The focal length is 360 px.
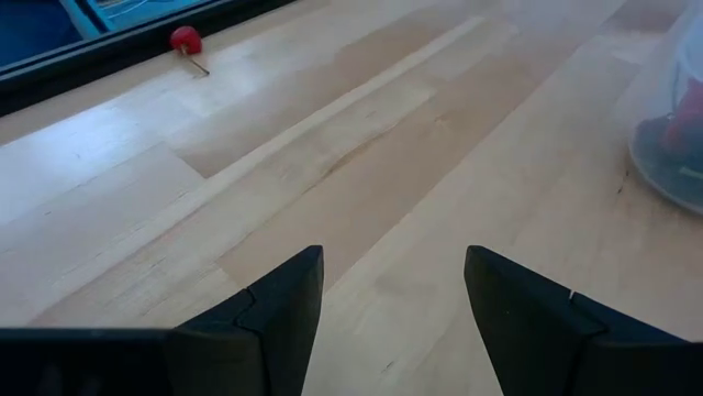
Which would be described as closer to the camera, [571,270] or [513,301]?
[513,301]

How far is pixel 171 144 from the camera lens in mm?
215

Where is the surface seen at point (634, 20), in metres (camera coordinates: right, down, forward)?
(0.275, -0.179, 0.346)

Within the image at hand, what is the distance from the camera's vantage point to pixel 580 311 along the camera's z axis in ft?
0.212

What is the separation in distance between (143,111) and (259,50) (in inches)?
4.27

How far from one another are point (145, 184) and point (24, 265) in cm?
6.2

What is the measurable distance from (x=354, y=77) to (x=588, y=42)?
0.219 metres

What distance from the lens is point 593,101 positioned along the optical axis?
0.254 m

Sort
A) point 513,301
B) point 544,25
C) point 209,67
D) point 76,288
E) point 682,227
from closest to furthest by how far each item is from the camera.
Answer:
point 513,301, point 76,288, point 682,227, point 209,67, point 544,25

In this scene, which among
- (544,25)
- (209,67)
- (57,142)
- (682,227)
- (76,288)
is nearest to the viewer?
(76,288)

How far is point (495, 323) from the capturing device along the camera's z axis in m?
0.086

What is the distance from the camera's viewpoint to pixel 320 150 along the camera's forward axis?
214 millimetres

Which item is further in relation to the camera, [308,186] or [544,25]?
[544,25]

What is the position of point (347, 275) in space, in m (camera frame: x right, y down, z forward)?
(-0.003, 0.033, 0.159)

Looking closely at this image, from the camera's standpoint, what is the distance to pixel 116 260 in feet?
0.528

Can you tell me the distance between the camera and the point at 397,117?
23.7cm

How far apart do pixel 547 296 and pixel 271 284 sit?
0.057m

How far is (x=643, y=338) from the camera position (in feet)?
0.182

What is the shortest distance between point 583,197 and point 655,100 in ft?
0.434

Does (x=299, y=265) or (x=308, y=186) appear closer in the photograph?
(x=299, y=265)

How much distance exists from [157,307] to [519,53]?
0.317 metres

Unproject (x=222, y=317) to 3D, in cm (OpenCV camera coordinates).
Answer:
(-2.4, 2.1, 6.4)

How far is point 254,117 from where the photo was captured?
234mm
